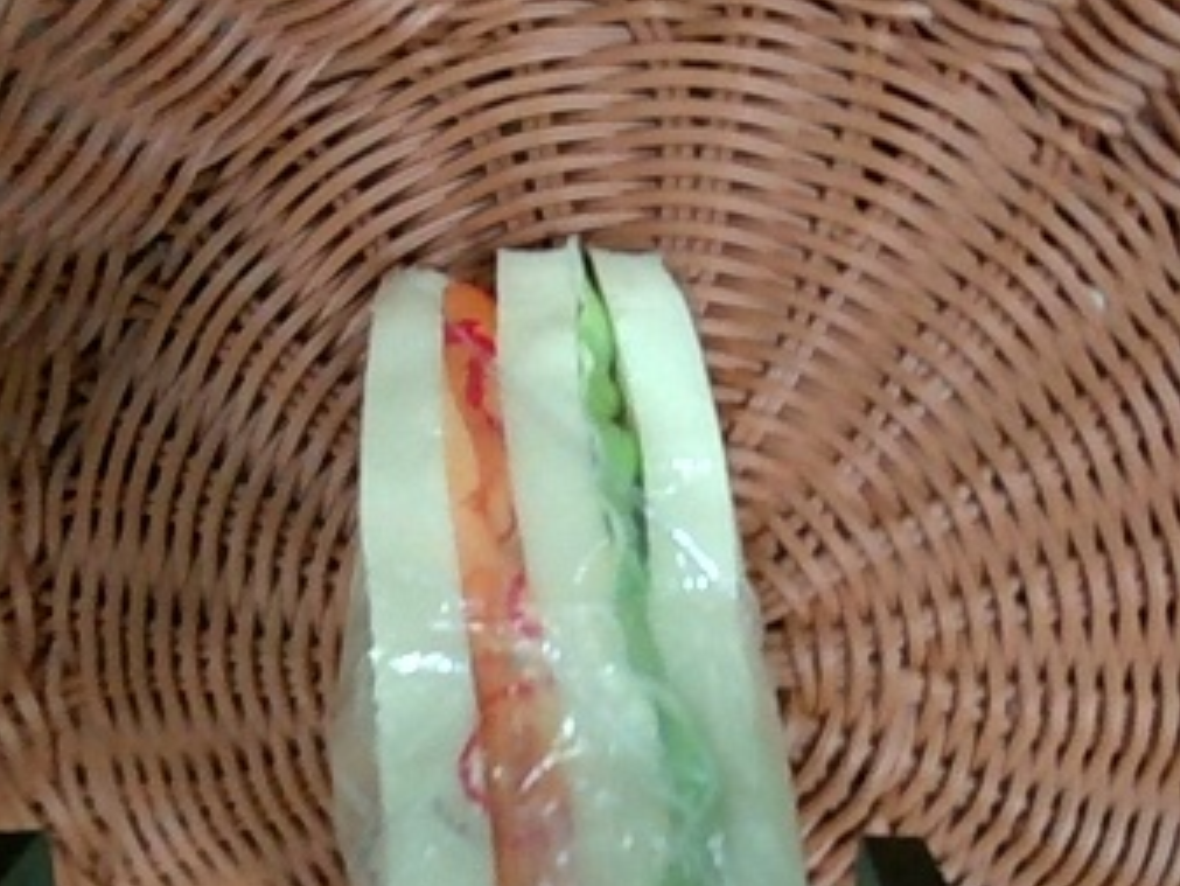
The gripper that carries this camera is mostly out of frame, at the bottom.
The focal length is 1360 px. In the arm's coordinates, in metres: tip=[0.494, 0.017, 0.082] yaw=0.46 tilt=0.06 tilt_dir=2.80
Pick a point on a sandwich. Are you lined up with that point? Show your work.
Sandwich: at (551, 758)
Going straight down, the gripper lands at: (465, 855)
Offset right in the image ≈ 0.011 m
Offset up in the image ≈ 0.013 m
Image right, in the arm's axes = (cos(yaw), sin(yaw)) = (cos(0.46), sin(0.46)) = (0.896, 0.444)
Image up, in the arm's axes = (-sin(yaw), cos(yaw)) = (-0.444, 0.896)
Move = offset right × image right + offset up × image up = 0.011 × (0.896, 0.444) + 0.013 × (-0.444, 0.896) = (0.004, 0.017) m
Goal = tip + move = (0.494, 0.017) + (0.004, 0.017) = (0.498, 0.034) m
Distance to move = √(0.004² + 0.017²) = 0.017 m
Lined up (within 0.02 m)? 0.017 < 0.02, so yes
